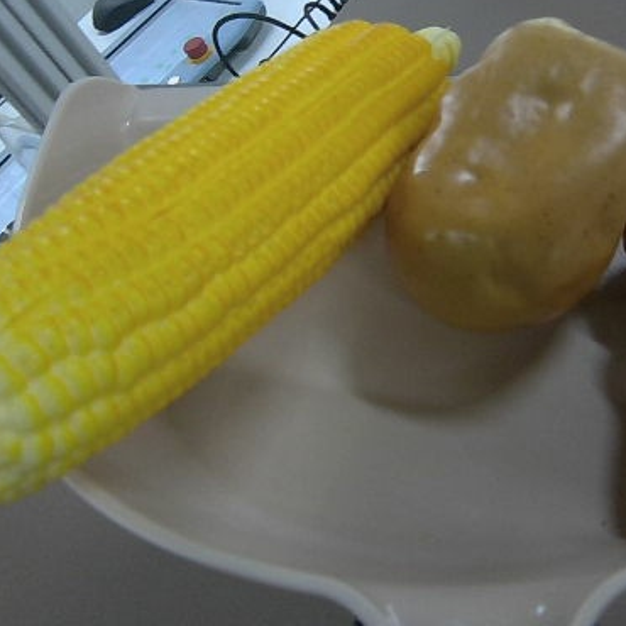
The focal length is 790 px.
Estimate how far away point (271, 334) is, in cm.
22.0
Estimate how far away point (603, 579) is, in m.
0.149
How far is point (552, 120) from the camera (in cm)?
18.2
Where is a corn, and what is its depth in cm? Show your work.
Position in the image: (144, 278)
Edges: (78, 187), (214, 364)
Span in the image = sqrt((214 - 78)**2 + (364 - 187)**2) = 223 px
Physical span ~ 4.5 cm
Depth = focal length * physical span / span in the image = 790 * 4.5 / 223 = 15.9 cm
